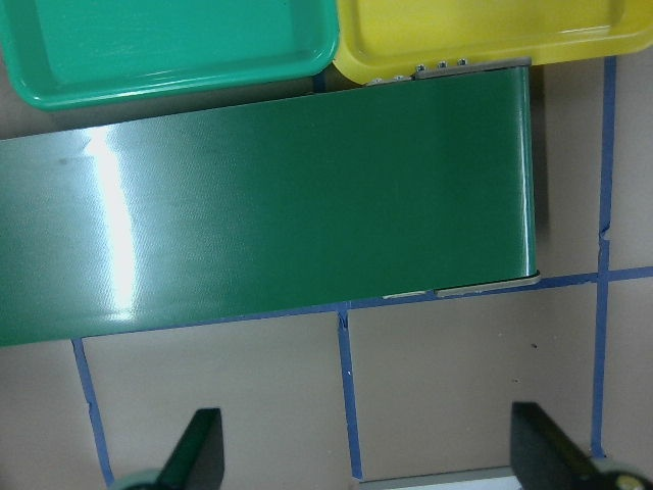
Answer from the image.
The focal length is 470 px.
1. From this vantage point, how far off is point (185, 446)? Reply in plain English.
The distance between the lens and point (185, 446) is 12.1cm.
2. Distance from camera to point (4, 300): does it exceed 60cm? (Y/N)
N.
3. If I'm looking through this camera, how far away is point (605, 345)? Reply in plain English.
The estimated depth of point (605, 345) from the camera is 44.5cm.
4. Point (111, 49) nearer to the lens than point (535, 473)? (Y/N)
N.
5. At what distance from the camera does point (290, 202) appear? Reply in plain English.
The picture puts point (290, 202) at a depth of 33.7cm.
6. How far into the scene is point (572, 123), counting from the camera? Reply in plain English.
Point (572, 123) lies at roughly 39.3cm from the camera.
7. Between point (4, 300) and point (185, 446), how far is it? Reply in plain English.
Point (4, 300) lies at a distance from point (185, 446) of about 30.5cm.
